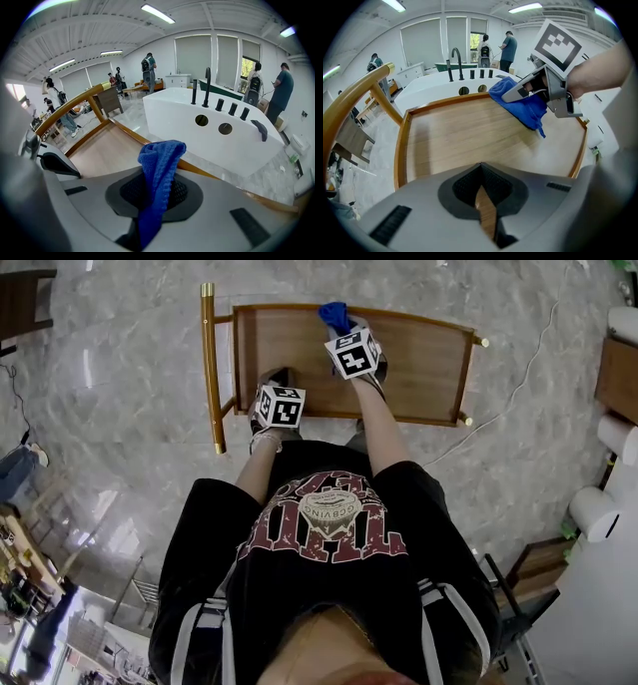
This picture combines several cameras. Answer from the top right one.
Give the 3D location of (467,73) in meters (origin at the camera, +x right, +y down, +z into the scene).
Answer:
(-0.149, -0.622, 0.766)

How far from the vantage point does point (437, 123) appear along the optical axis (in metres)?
0.148

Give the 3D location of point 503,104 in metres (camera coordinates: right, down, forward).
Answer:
(0.061, -0.059, 0.188)

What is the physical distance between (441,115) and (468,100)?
0.079 meters

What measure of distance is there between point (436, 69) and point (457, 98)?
372.1 centimetres

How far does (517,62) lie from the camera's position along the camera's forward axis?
2797 mm

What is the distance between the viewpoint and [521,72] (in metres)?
2.894

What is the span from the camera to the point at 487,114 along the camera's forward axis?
0.172m

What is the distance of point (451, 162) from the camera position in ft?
0.350

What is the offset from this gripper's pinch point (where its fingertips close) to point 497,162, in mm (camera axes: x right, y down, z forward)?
(20, 4, 1)

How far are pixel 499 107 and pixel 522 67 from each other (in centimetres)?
423.9

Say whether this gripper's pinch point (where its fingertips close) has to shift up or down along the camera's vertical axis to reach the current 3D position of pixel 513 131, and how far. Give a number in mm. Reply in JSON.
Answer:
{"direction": "up", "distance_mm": 43}

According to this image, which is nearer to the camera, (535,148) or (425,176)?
(425,176)

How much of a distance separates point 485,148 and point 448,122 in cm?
9.1

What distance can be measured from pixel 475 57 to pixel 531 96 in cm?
412.0

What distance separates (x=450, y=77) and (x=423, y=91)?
27.8 centimetres

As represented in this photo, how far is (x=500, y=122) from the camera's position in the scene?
0.160m

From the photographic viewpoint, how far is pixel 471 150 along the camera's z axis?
121mm

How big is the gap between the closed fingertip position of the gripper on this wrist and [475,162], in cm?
1.6

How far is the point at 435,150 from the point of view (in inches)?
4.51

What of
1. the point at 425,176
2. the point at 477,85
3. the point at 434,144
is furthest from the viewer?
the point at 477,85

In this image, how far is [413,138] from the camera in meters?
0.122

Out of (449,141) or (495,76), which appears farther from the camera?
(495,76)

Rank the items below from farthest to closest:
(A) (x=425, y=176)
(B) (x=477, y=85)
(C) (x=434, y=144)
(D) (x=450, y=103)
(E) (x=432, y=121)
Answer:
(B) (x=477, y=85) > (D) (x=450, y=103) > (E) (x=432, y=121) > (C) (x=434, y=144) > (A) (x=425, y=176)

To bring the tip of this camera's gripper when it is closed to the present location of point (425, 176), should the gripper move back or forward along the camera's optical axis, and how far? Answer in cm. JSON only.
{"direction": "back", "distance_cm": 2.2}

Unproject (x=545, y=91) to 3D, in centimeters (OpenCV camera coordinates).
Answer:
(12.7, -6.9, 11.0)

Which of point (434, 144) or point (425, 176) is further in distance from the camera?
point (434, 144)
